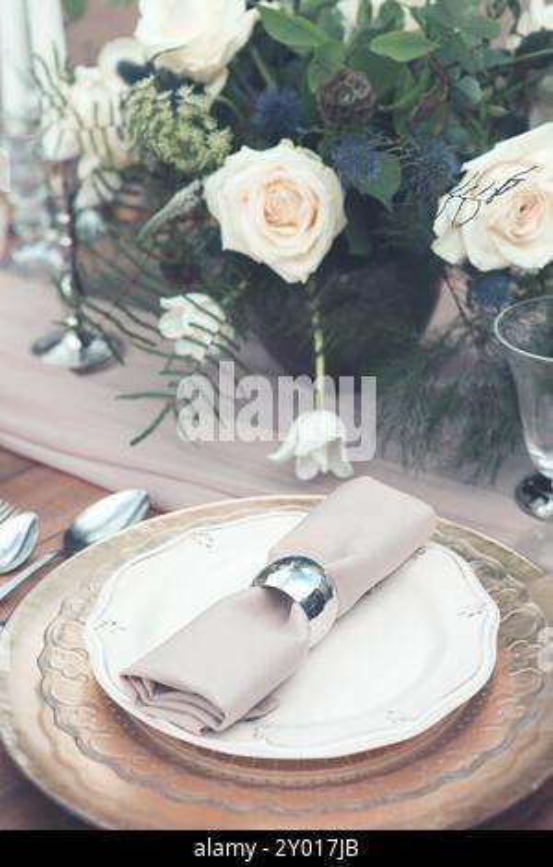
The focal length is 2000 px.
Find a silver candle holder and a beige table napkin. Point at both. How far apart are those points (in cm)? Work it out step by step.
Silver candle holder: at (70, 288), depth ≈ 150.3 cm
Beige table napkin: at (270, 622), depth ≈ 102.2 cm
Offset in the image plane ≈ 25.5 cm
Depth offset = 150.3 - 102.2 = 48.1 cm
Total distance = √(offset in the image plane² + depth offset²) = √(25.5² + 48.1²) = 54.4 cm
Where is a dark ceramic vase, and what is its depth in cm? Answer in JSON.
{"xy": [352, 314], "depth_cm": 135.3}
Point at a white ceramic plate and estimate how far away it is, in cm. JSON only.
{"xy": [341, 674], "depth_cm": 103.0}
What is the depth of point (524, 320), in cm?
120.3
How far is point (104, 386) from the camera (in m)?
1.480
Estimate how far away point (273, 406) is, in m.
1.413
